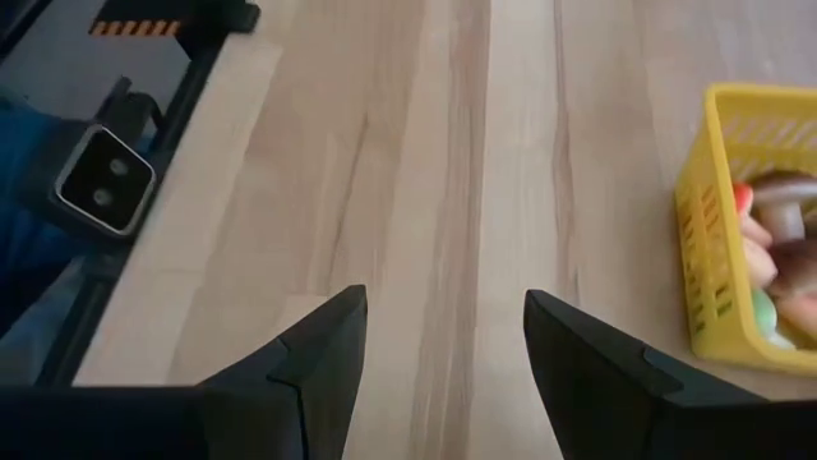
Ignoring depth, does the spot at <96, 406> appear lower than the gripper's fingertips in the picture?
Yes.
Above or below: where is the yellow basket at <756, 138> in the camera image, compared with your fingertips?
The yellow basket at <756, 138> appears above the fingertips in the camera image.
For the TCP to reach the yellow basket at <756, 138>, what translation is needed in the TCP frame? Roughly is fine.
Go 0.14 m to the right, 0.03 m up and 0.09 m forward.
